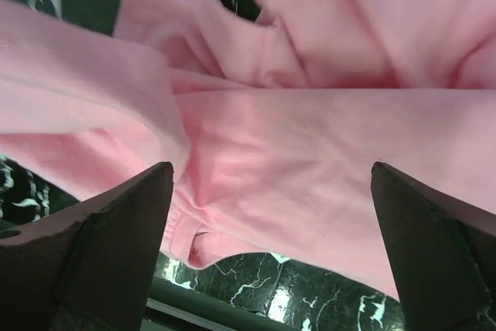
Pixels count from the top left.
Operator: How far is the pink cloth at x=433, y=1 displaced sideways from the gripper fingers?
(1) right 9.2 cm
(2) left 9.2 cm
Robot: 1
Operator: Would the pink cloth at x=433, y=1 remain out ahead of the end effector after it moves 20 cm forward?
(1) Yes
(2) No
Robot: 2
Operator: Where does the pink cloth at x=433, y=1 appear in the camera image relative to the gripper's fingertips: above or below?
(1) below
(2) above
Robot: 2
